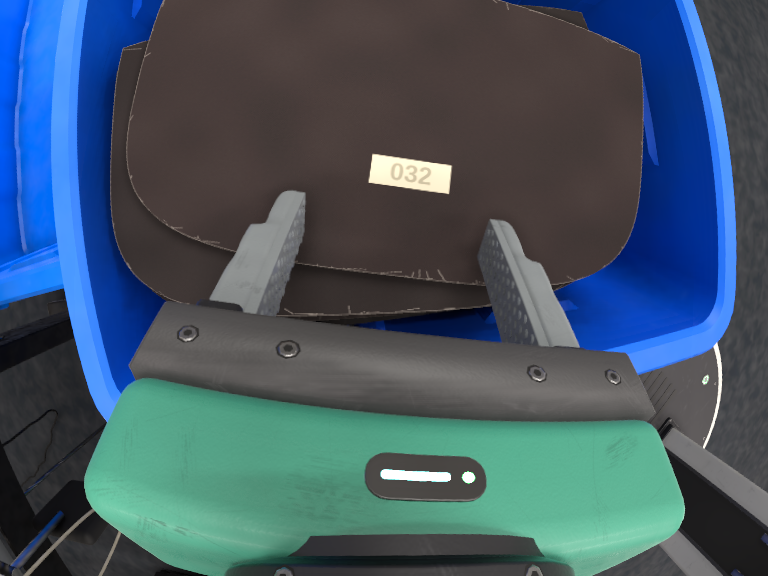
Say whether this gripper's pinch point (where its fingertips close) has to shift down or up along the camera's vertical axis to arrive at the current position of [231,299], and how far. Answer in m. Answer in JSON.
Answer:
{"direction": "down", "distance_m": 0.029}

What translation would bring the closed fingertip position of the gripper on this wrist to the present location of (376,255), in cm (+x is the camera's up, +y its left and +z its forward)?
(-1.1, 0.8, 2.2)

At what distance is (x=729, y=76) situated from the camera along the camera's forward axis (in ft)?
2.526

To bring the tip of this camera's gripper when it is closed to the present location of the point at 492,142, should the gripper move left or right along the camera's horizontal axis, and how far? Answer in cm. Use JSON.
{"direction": "right", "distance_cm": 4.9}

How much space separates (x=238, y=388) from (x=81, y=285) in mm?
155

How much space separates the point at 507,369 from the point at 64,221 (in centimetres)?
20.5

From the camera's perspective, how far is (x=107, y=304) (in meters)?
0.173

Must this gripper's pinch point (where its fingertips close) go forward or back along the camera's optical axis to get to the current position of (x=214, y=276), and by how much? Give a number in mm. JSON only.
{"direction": "forward", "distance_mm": 23}

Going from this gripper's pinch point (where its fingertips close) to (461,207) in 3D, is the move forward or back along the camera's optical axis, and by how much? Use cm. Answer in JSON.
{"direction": "forward", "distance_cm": 2.2}

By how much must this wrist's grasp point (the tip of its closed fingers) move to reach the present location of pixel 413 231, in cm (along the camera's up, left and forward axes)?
(0.0, -0.9, 2.2)

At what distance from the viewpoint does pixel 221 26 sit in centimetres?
16.1

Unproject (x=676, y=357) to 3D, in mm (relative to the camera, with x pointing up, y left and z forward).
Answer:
(-41, -172, 185)

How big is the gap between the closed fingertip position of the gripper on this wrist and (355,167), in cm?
3.8

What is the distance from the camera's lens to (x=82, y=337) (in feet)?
0.522

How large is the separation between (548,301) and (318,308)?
11.3 cm

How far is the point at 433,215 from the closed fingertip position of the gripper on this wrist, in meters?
0.029

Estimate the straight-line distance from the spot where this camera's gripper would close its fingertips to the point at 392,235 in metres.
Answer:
0.022

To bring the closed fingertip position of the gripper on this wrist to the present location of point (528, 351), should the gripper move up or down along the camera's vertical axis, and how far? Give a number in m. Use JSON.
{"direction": "down", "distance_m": 0.040}

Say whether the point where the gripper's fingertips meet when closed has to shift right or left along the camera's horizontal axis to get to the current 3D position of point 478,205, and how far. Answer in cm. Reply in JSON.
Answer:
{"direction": "right", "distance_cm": 4.1}

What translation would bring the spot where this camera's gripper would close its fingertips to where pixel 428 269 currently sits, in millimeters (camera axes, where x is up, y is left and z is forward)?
(-17, -16, 25)
